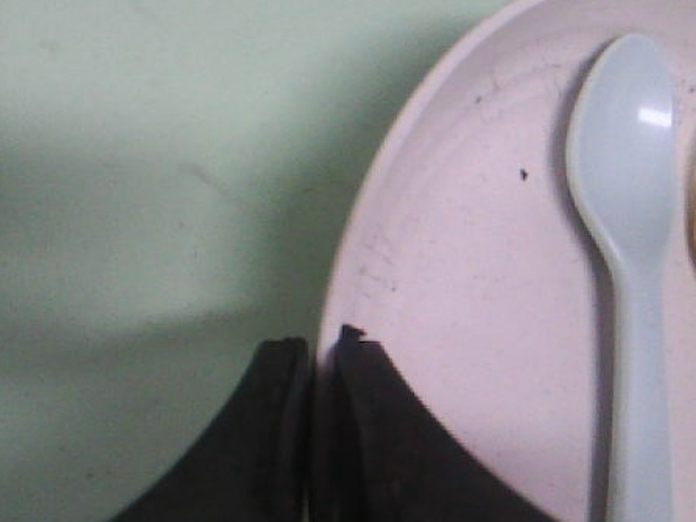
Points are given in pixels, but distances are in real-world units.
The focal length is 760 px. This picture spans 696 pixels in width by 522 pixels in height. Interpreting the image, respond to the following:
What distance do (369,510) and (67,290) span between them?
81mm

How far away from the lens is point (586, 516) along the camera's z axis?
0.181 m

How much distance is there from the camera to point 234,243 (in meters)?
0.158

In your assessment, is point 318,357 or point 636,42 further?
point 636,42

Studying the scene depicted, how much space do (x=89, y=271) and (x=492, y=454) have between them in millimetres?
92

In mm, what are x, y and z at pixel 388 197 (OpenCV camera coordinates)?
(8, -13, 154)

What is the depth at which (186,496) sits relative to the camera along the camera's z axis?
0.076 meters

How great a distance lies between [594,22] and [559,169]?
0.036 meters

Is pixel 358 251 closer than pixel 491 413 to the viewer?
Yes

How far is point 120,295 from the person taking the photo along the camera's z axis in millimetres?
144

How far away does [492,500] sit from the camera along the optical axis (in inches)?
2.98

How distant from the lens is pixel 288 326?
0.160 meters

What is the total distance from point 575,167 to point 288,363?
10.7 cm

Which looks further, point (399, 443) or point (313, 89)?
point (313, 89)

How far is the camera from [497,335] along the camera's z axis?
0.573 feet

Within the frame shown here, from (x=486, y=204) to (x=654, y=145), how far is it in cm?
5.4

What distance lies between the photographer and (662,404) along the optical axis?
19.2 centimetres

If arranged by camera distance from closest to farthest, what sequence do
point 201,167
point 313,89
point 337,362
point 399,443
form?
point 399,443 → point 337,362 → point 201,167 → point 313,89

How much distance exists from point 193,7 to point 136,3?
13 mm

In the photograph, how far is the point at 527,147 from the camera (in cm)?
18.5

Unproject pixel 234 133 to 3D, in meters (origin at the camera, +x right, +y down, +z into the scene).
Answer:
(-0.025, -0.028, 0.165)

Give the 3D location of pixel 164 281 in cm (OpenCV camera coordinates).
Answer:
(-3.6, 0.4, 14.9)

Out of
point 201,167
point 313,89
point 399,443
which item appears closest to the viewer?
point 399,443
